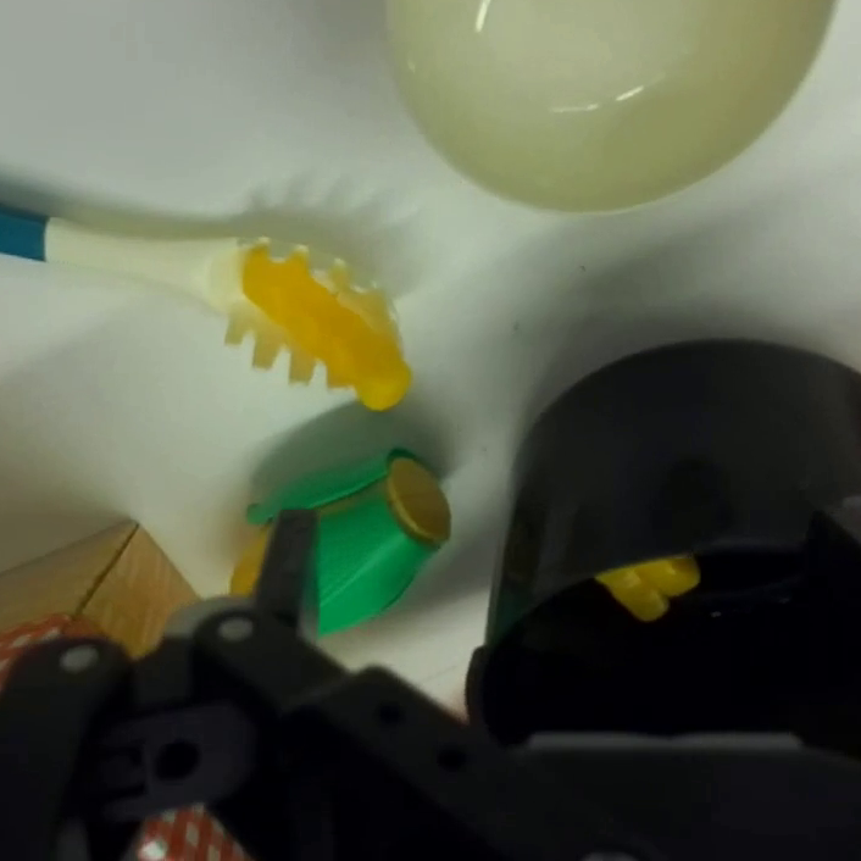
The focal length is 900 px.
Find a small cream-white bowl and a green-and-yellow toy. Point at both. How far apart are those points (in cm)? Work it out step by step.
Small cream-white bowl: at (600, 92), depth ≈ 20.8 cm
Green-and-yellow toy: at (375, 544), depth ≈ 24.4 cm
Offset in the image plane ≈ 12.2 cm
Depth offset = 24.4 − 20.8 = 3.6 cm
Straight-line distance = √(offset in the image plane² + depth offset²) = √(12.2² + 3.6²) = 12.7 cm
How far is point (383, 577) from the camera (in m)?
0.249
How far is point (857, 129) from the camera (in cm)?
20.8
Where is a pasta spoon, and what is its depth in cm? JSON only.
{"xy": [135, 251], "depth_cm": 23.5}
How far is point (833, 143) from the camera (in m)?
0.210
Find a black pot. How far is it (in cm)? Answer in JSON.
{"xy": [721, 445], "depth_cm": 19.4}
